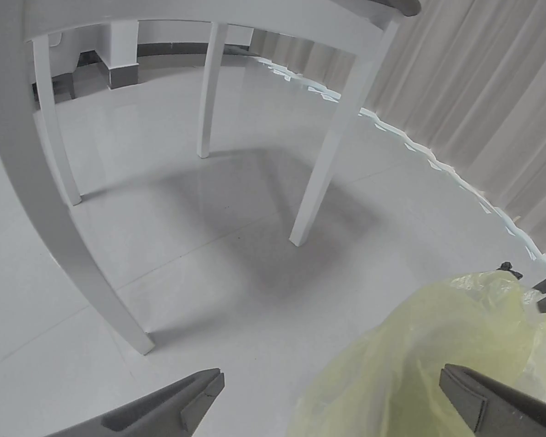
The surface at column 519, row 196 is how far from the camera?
82.9 centimetres
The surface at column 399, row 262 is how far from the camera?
50.5 centimetres
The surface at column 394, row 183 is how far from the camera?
79.9 centimetres
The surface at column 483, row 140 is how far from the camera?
88.4 centimetres
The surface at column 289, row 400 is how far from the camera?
27.2 centimetres
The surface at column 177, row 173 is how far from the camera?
58.5 centimetres
